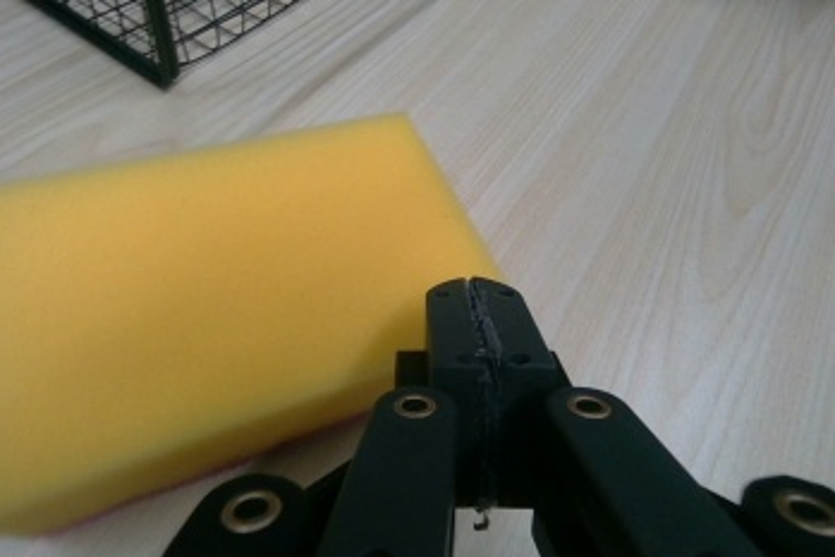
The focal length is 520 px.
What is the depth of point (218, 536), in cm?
5.2
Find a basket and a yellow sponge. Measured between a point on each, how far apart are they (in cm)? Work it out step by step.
Basket: at (161, 34), depth ≈ 15.7 cm
Yellow sponge: at (183, 292), depth ≈ 11.0 cm
Difference in the image plane ≈ 8.3 cm
Depth difference = 15.7 - 11.0 = 4.7 cm
Total distance = √(difference in the image plane² + depth difference²) = √(8.3² + 4.7²) = 9.5 cm
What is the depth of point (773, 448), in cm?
14.5
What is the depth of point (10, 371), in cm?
9.7
